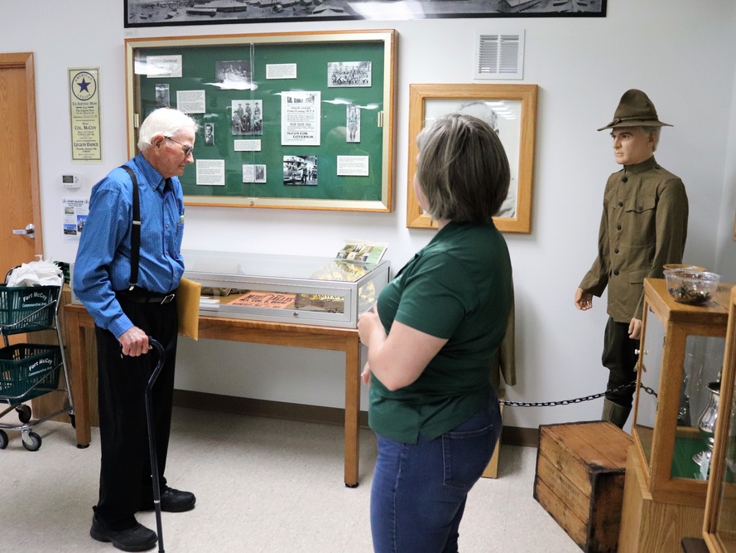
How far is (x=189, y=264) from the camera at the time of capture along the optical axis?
3.46m

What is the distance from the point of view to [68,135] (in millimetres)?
4052

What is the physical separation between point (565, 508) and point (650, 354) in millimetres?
916

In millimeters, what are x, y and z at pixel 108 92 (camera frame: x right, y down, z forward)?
(-1556, -1100, 3935)

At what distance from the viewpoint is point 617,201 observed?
296cm

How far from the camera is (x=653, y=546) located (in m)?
2.00

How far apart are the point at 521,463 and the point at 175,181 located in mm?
2207

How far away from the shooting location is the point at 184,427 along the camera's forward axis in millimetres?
3810

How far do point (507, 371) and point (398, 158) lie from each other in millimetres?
1256

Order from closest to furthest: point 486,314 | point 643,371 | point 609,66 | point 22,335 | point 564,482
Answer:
point 486,314 → point 643,371 → point 564,482 → point 609,66 → point 22,335

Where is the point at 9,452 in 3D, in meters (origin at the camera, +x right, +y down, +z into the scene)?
(-1.87, 0.92, 3.43)

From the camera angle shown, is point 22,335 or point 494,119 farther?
point 22,335

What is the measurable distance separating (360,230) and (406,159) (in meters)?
0.47

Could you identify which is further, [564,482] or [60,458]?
[60,458]

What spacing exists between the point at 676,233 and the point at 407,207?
4.47 ft

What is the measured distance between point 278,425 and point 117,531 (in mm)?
1369

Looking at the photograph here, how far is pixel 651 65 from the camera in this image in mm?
3212

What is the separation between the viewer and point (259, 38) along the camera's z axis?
3.61 meters

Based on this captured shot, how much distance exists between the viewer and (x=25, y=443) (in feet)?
11.2

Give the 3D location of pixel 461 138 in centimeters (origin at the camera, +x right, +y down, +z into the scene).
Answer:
(20, -30, 142)

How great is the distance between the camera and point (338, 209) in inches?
143

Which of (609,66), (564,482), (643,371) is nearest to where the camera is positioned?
(643,371)

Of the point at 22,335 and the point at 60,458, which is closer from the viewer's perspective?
the point at 60,458
